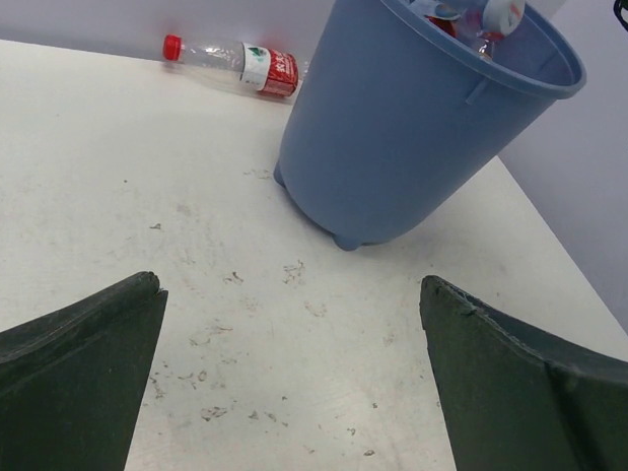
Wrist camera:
- camera depth of the white cap near <504, 6>: 38.9 centimeters
